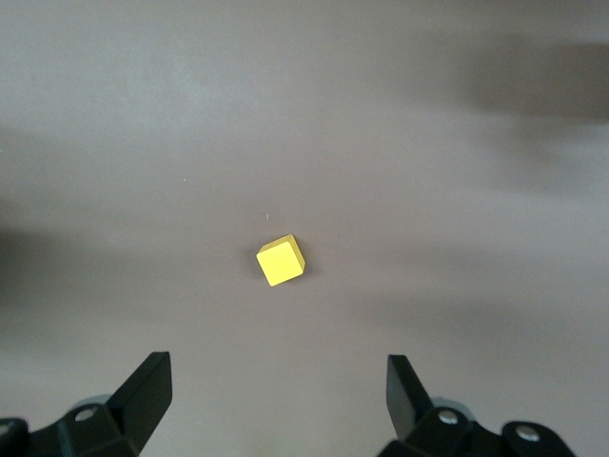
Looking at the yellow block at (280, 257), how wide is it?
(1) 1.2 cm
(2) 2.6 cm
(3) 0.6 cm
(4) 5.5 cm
4
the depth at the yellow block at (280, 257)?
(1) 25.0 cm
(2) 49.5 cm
2
